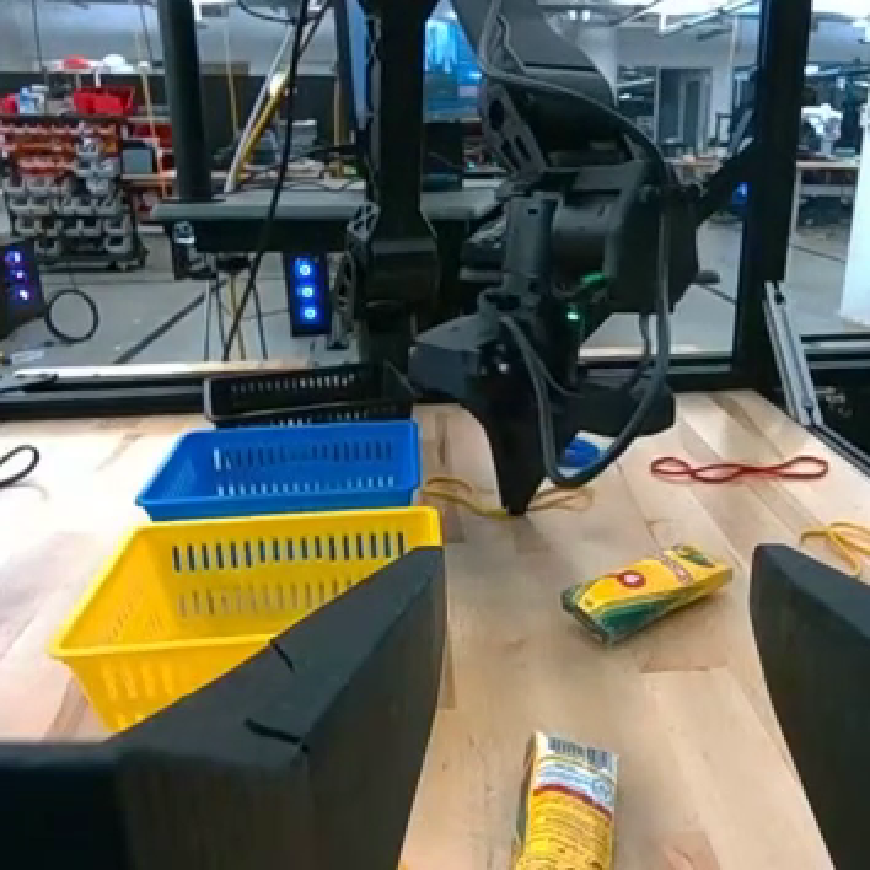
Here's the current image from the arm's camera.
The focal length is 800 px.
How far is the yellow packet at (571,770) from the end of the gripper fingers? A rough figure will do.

Around 0.20m

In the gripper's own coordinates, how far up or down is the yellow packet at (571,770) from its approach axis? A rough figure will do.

0.16m down

